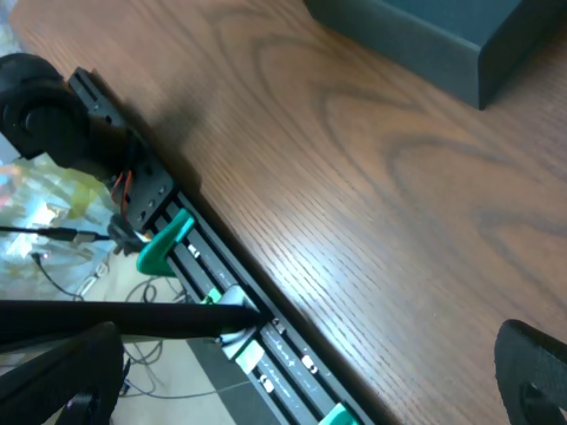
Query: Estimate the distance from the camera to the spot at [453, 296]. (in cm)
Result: 27.6
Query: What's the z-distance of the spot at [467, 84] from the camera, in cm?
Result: 27.3
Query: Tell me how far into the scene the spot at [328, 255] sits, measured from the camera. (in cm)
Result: 33.0
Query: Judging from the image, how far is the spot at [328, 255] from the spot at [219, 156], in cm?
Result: 16.9
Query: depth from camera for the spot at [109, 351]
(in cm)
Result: 9.2
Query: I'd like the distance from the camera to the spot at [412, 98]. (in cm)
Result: 32.5
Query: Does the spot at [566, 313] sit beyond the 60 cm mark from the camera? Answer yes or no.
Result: no
